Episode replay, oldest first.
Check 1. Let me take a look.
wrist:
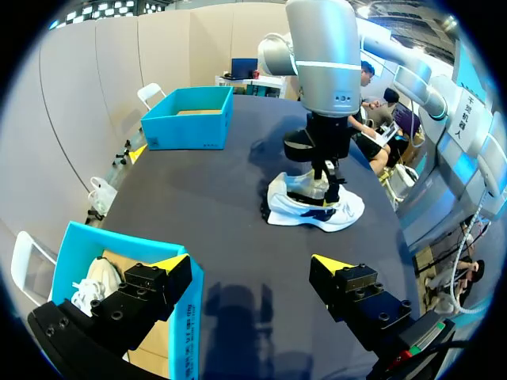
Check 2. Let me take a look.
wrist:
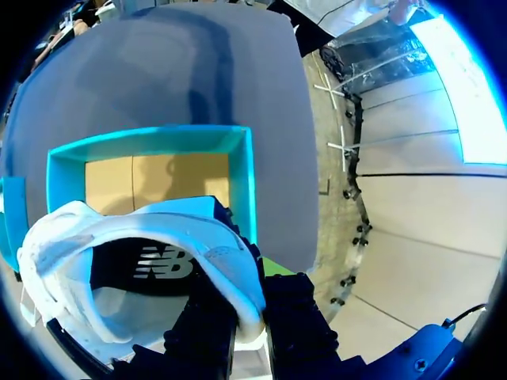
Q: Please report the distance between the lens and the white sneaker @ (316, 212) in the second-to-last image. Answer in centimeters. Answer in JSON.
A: {"answer_cm": 36.3}
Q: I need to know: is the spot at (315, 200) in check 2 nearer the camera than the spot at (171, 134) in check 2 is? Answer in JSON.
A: {"answer": false}
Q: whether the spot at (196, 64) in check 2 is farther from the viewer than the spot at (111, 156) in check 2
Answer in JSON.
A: {"answer": true}
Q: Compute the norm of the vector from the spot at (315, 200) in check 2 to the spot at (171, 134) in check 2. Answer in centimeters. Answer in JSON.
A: {"answer_cm": 37.4}
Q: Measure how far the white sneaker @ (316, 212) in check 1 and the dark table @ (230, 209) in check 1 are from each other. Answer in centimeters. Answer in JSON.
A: {"answer_cm": 21.2}
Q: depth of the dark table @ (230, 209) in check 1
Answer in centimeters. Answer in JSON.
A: {"answer_cm": 41.9}
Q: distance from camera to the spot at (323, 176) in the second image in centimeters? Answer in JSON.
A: {"answer_cm": 138.0}
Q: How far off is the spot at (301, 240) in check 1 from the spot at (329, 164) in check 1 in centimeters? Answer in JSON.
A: {"answer_cm": 20.0}
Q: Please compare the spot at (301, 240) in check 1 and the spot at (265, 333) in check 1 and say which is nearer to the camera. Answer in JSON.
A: {"answer": "spot at (265, 333) in check 1"}
